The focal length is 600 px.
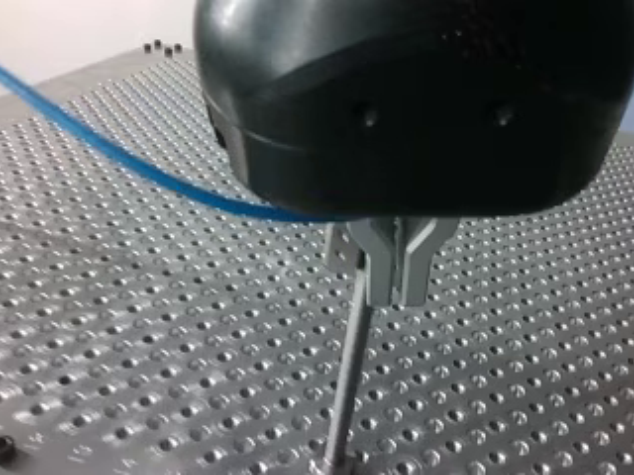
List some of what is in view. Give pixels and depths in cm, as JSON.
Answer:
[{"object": "post", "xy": [347, 377], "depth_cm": 22.6}]

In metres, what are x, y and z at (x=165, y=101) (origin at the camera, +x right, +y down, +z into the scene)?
(-0.160, -0.144, 0.654)

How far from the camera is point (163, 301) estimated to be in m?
0.347

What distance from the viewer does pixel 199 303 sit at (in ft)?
1.136

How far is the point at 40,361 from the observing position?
29.4 centimetres

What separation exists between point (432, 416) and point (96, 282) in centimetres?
20.5

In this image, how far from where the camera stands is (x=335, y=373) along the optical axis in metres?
0.306

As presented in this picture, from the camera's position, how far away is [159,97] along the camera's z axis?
0.665 m

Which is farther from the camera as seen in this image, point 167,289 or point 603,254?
point 603,254

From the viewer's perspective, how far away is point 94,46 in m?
1.426

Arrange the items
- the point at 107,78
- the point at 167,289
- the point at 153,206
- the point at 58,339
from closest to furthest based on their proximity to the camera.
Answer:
the point at 58,339
the point at 167,289
the point at 153,206
the point at 107,78

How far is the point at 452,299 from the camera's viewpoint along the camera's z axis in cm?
37.9

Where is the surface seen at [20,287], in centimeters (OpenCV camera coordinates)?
(-16.3, 2.8, 34.3)

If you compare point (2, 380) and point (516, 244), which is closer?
point (2, 380)

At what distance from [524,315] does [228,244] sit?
0.650 feet

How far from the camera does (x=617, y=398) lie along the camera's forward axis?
1.022 ft

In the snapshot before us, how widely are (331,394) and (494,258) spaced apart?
196mm

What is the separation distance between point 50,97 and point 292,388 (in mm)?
464
